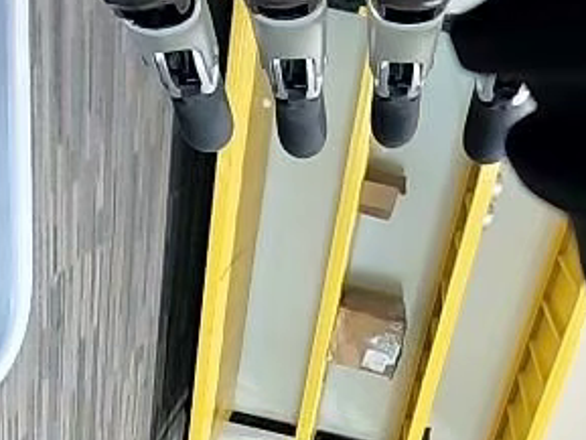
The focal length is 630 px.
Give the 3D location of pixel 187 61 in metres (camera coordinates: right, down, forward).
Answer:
(-0.024, -0.036, 0.153)

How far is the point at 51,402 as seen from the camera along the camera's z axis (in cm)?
127.0

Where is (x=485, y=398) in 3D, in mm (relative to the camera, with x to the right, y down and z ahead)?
(601, 556, 1882)

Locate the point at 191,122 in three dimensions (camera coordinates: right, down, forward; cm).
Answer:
(-2.6, -2.5, 17.4)

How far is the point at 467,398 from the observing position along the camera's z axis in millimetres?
1893

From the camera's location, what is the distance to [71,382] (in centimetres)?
133.9

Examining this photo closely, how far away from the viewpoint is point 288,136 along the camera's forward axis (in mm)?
194

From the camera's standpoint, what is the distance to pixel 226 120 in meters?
0.180

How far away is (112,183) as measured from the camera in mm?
1338

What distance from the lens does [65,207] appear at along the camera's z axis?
3.885ft

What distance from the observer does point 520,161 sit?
0.066m

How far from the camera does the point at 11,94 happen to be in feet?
1.079
